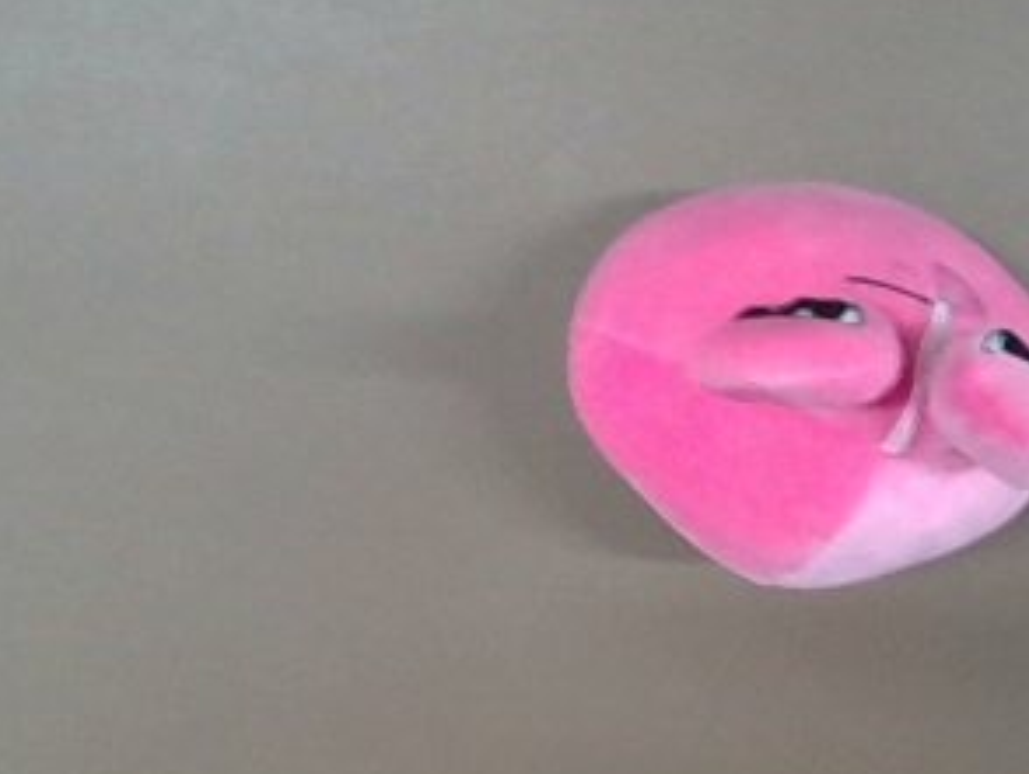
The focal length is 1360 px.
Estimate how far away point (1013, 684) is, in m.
0.595
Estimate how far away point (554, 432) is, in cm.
57.2
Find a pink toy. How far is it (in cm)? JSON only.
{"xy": [824, 387], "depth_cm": 39.0}
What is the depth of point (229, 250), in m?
0.556
